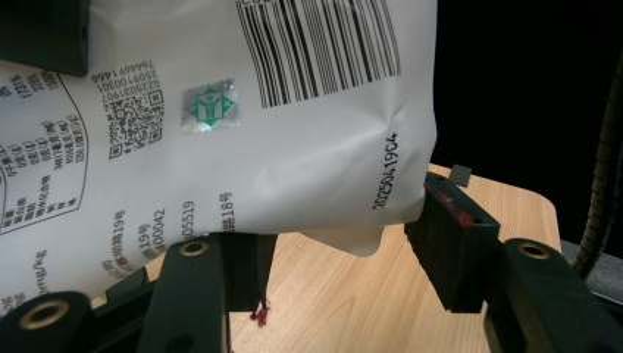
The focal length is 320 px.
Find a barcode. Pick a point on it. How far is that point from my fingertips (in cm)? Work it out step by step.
Where the fingertips would meet: at (338, 197), depth ≈ 11.4 cm
Barcode: at (135, 113), depth ≈ 6.6 cm
Forward = object depth - fingertip depth = 6.6 - 11.4 = -4.8 cm
Right of the fingertips ≈ -4.6 cm
Down from the fingertips ≈ -2.1 cm
Straight-line distance = sqrt(forward^2 + right^2 + down^2) = sqrt((-4.8)^2 + (-4.6)^2 + (-2.1)^2) = 7.0 cm
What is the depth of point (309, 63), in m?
0.062
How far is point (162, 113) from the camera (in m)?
0.066
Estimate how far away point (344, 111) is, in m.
0.063
